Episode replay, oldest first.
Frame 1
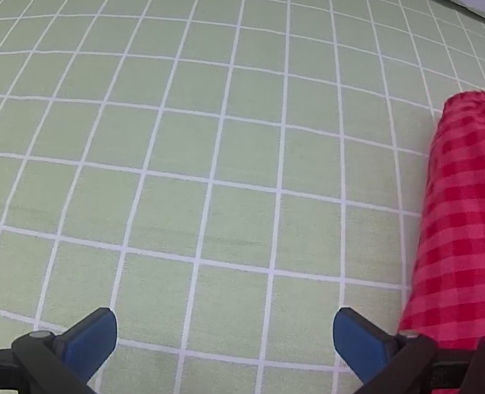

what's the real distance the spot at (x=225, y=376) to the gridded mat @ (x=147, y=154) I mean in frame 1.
13 cm
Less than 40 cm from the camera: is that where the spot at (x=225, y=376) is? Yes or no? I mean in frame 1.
yes
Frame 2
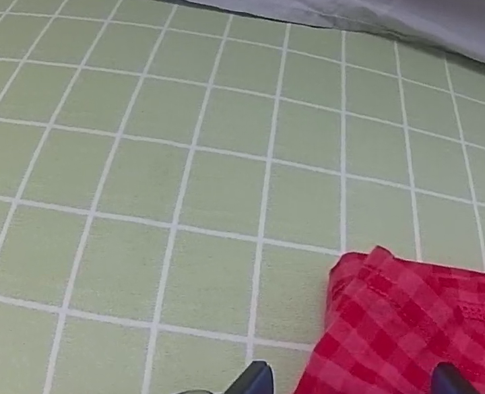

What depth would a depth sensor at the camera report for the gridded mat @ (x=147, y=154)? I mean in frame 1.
22 cm
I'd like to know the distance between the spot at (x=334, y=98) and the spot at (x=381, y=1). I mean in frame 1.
16 cm
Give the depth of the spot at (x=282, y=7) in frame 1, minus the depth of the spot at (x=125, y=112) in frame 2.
5 cm
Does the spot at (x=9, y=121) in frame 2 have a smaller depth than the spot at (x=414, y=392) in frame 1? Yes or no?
no
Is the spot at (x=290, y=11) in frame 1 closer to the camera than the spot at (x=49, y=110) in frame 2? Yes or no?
no
